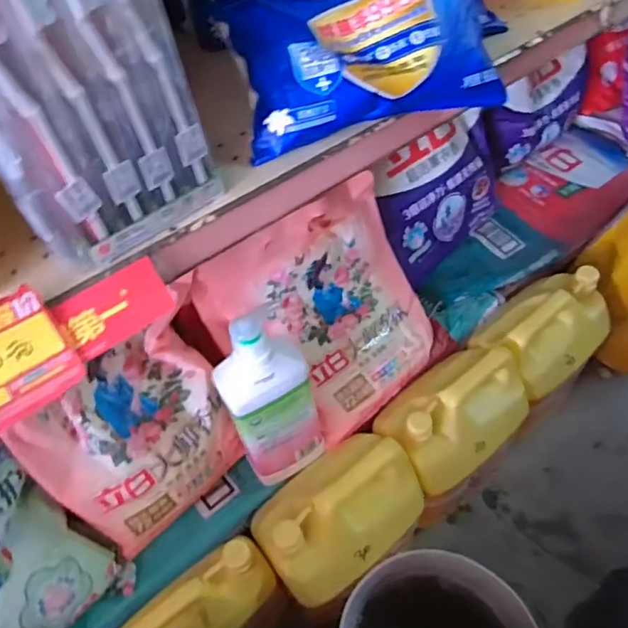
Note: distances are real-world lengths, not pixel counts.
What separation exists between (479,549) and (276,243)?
53.0 centimetres

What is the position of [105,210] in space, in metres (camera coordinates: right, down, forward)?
(-0.150, -0.074, 0.396)

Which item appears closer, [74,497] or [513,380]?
[74,497]

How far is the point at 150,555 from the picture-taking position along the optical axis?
0.655 metres

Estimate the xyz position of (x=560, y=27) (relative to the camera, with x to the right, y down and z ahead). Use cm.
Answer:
(26.8, -31.2, 59.6)

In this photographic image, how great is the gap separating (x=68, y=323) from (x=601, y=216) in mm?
834

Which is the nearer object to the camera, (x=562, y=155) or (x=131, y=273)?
(x=131, y=273)

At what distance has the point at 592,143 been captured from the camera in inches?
40.07

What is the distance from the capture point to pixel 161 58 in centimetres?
35.4

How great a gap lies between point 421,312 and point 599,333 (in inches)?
10.19

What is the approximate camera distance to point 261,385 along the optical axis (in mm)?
558

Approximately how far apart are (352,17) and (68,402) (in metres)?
0.456

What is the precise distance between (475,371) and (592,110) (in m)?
0.735

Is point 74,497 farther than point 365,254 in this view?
No

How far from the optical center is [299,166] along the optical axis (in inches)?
18.70

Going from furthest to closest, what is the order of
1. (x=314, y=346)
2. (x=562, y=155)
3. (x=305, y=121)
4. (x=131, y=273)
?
1. (x=562, y=155)
2. (x=314, y=346)
3. (x=305, y=121)
4. (x=131, y=273)

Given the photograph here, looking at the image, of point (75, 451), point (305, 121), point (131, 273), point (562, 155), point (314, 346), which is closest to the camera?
point (131, 273)

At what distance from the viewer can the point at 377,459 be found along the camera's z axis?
63.1cm

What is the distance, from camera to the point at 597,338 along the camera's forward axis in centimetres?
78.8

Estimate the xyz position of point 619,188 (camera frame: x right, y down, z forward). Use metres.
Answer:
(0.526, -0.217, 0.945)

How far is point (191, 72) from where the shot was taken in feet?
1.841

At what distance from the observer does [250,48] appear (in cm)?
46.8

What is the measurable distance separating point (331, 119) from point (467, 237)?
0.507 m
